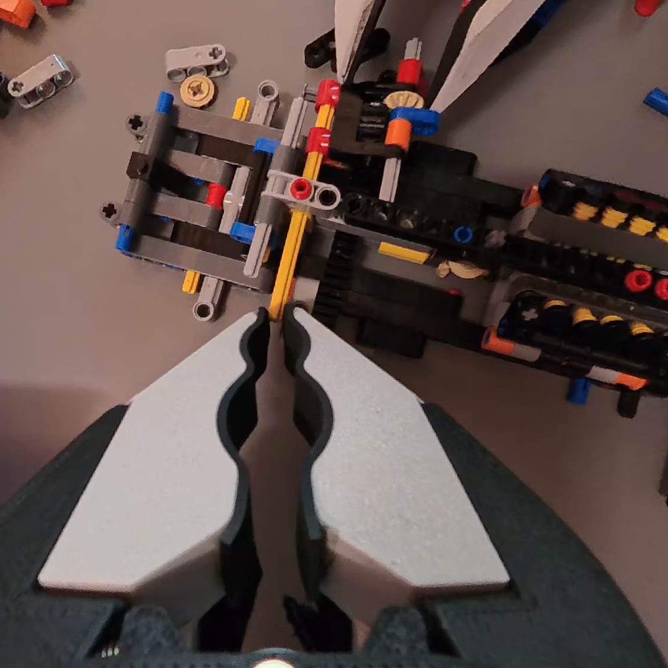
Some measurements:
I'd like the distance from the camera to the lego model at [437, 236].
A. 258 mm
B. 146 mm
B
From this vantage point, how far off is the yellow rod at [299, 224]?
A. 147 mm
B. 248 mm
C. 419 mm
A
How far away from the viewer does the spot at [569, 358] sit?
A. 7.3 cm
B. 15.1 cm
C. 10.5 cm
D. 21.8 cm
B
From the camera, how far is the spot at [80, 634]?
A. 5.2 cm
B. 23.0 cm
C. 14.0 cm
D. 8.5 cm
A
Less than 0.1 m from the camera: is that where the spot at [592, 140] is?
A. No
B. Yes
A
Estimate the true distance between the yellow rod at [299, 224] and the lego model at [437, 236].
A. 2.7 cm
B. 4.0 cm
B
